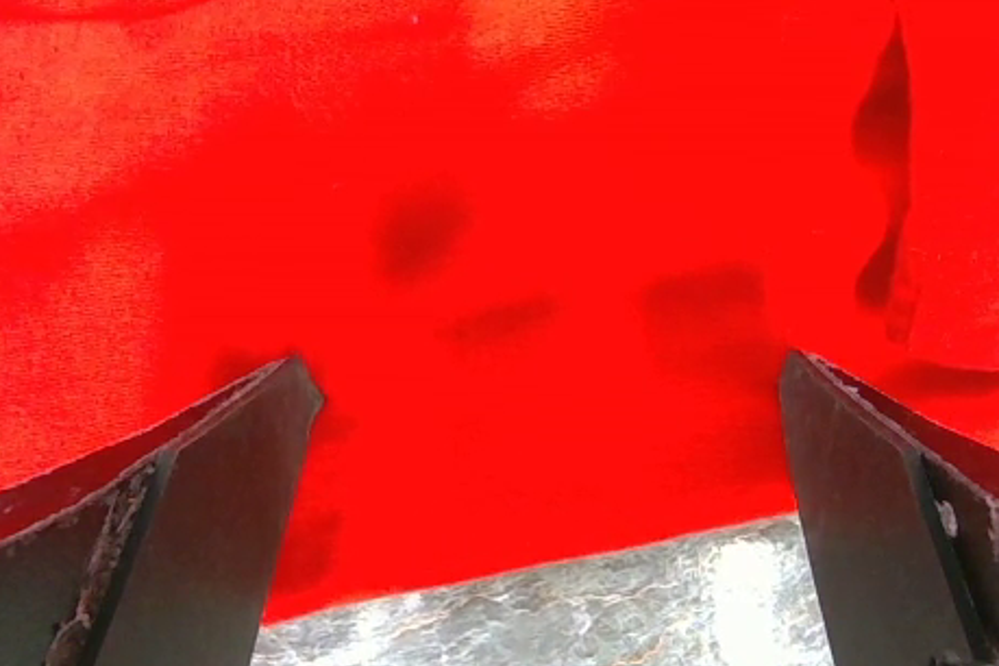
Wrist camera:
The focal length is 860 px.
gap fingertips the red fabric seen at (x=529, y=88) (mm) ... 50
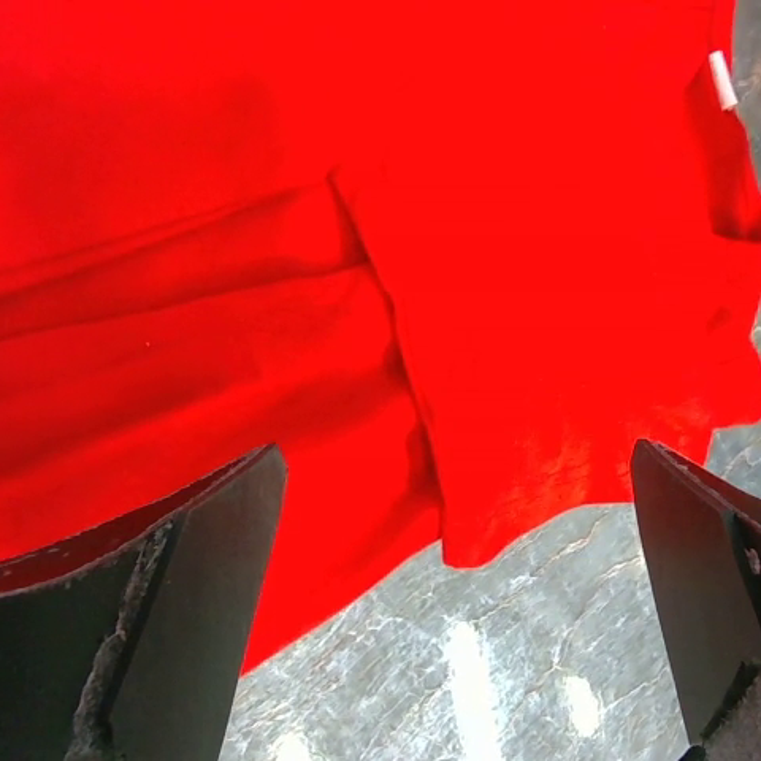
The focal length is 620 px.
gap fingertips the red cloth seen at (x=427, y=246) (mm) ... 79
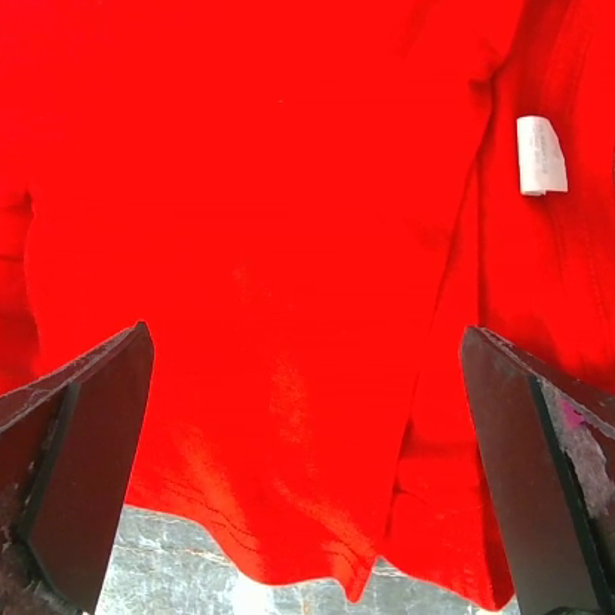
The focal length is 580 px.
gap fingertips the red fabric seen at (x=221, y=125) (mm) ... 108
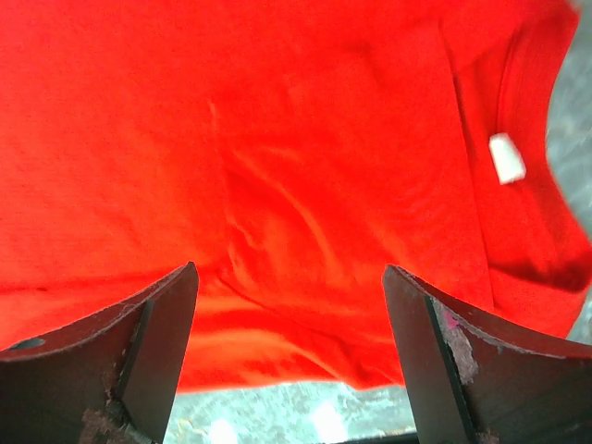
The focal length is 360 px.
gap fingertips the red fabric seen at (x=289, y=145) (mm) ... 117
